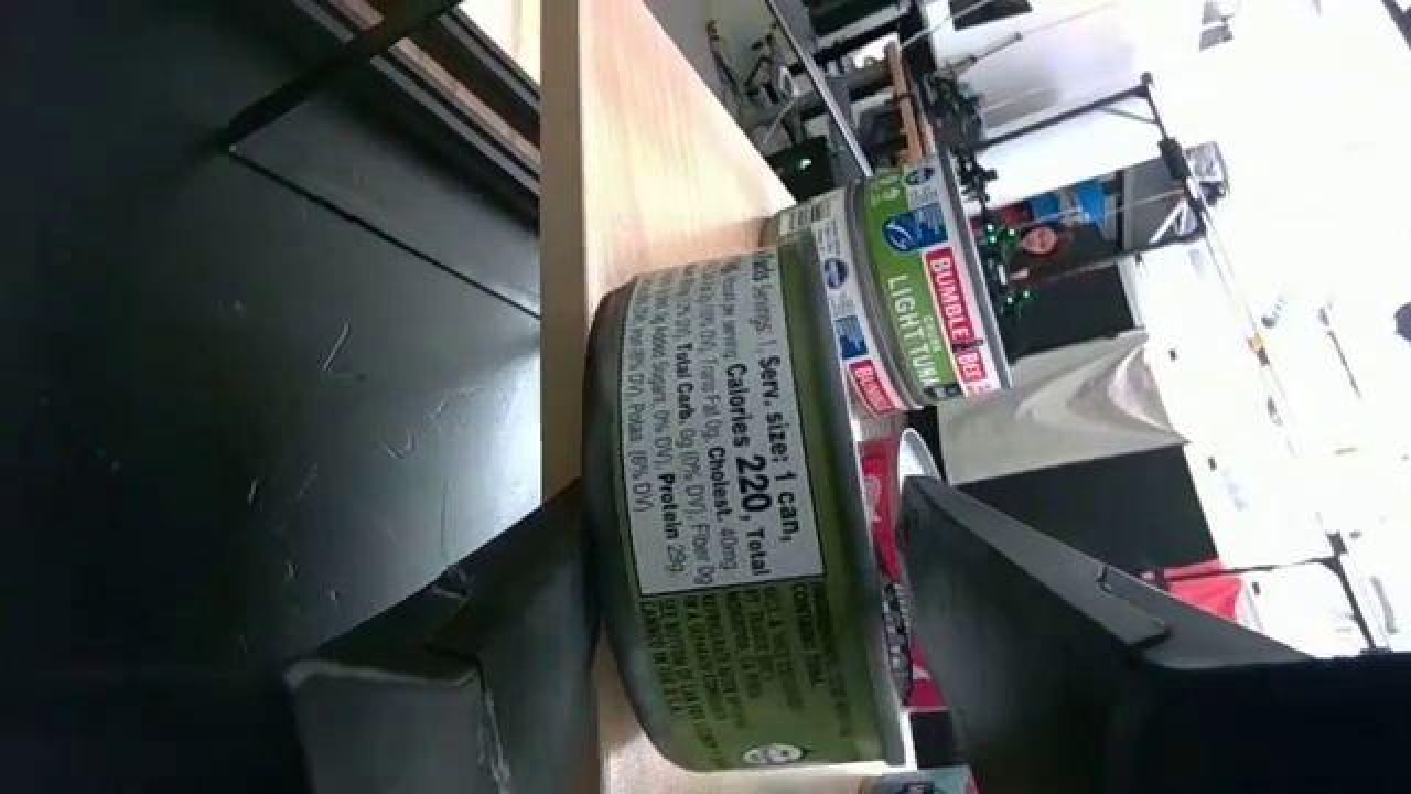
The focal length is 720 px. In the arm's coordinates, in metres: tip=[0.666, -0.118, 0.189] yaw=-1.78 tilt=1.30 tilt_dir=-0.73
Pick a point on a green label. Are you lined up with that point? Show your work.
Green label: at (739, 508)
Where the gripper would land if lowered vertically: (128, 669)
Error right in the image: about -0.014 m (measured parallel to the ground, though from here the point appears right of the landing spot)
Error up in the image: about -0.006 m (measured parallel to the ground, though from here the point appears above the landing spot)
Image right, in the arm's axes = (cos(yaw), sin(yaw)) = (cos(-1.78), sin(-1.78)) = (-0.208, -0.978)
Image up, in the arm's axes = (-sin(yaw), cos(yaw)) = (0.978, -0.208)
Move = error right * image right + error up * image up = -0.014 * (-0.208, -0.978) + (-0.006) * (0.978, -0.208) = (-0.003, 0.015) m
Goal = tip + move = (0.666, -0.118) + (-0.003, 0.015) = (0.663, -0.103) m
Length of the move = sqrt((-0.003)^2 + 0.015^2) = 0.015 m
Lined up (within 0.02 m)? 0.015 < 0.02, so yes
